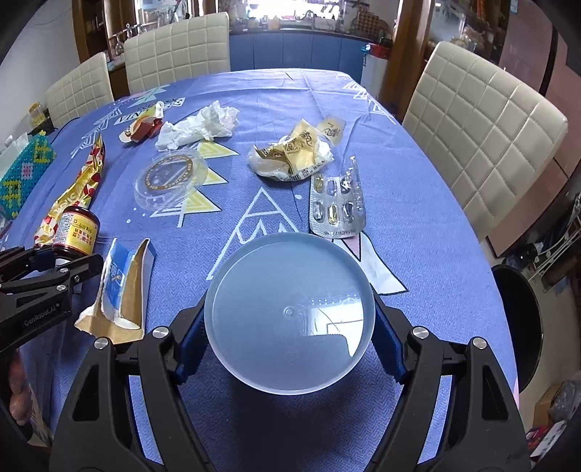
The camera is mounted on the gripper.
Q1. distance point (x=165, y=287) and point (x=328, y=195)
A: 0.05 m
B: 0.09 m
C: 0.16 m
D: 0.03 m
A1. C

Q2. Which is the far one, point (x=165, y=287) or point (x=265, y=156)?
A: point (x=265, y=156)
B: point (x=165, y=287)
A2. A

Q3. From the camera's viewpoint, is point (x=394, y=388) closer in than point (x=328, y=195)?
A: No
B: Yes
A3. B

Q4. Between point (x=265, y=156) and point (x=394, y=388), how far is it?
A: 0.14 m
B: 0.21 m
C: 0.06 m
D: 0.09 m
A4. B

Q5. depth from camera for point (x=239, y=355)
A: 0.14 m
B: 0.07 m
C: 0.04 m
D: 0.02 m
A5. B

Q6. Please identify which of point (x=389, y=288) and point (x=401, y=317) is nearest the camera.
A: point (x=389, y=288)
B: point (x=401, y=317)
A6. B

Q7. What's the spatial distance between point (x=389, y=288) and point (x=401, y=317)?
A: 0.03 m
B: 0.05 m
C: 0.07 m
D: 0.11 m
A7. C

